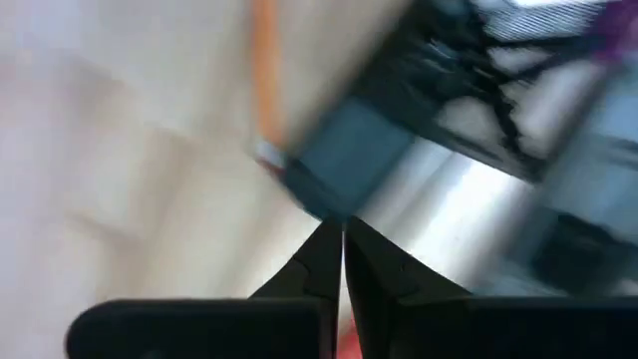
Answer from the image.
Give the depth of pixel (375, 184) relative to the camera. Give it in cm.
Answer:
31 centimeters
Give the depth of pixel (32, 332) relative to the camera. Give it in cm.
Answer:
23 centimeters
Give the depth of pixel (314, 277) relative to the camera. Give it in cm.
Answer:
7 centimeters
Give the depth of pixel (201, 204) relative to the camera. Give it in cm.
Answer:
25 centimeters
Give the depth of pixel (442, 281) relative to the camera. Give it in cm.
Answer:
7 centimeters
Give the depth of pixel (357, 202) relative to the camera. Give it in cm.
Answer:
31 centimeters
